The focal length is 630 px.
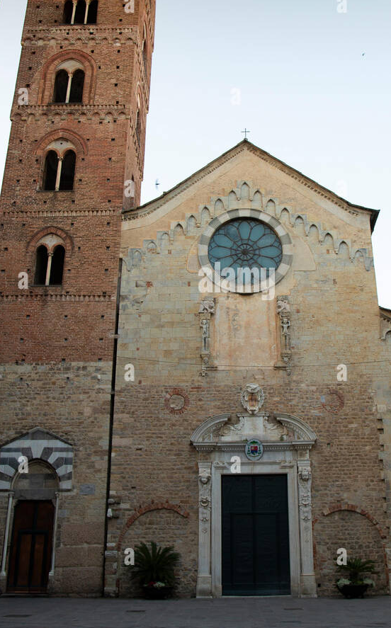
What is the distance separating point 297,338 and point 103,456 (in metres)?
7.22

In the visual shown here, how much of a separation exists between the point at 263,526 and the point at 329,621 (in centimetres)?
664

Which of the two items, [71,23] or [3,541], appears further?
[71,23]

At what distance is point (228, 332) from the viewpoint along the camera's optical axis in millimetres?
20629

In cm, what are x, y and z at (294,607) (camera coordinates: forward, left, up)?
(1512, -241, -716)

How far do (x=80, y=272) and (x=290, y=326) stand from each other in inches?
293

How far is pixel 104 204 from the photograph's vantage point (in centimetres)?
2281

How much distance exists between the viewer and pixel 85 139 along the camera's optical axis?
23.9 meters

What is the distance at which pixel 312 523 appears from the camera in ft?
60.6

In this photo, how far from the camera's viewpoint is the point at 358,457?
749 inches

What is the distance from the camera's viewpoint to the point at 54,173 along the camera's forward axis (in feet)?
79.4

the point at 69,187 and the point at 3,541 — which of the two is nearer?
the point at 3,541

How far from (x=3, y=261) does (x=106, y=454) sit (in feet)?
25.5

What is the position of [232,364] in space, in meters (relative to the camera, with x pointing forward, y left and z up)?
(20.24, -1.21, -1.65)

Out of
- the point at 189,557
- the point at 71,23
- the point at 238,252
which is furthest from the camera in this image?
the point at 71,23

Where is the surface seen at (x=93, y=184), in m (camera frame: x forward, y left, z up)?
(23.16, 3.69, 4.73)

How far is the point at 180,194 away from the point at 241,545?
12.1m

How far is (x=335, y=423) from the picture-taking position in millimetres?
19406

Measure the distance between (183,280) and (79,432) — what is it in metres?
6.01

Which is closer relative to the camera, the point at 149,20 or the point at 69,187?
the point at 69,187

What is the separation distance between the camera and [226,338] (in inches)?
809

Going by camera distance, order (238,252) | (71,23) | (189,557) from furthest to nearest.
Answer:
(71,23) > (238,252) > (189,557)

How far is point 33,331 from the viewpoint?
21.2 metres
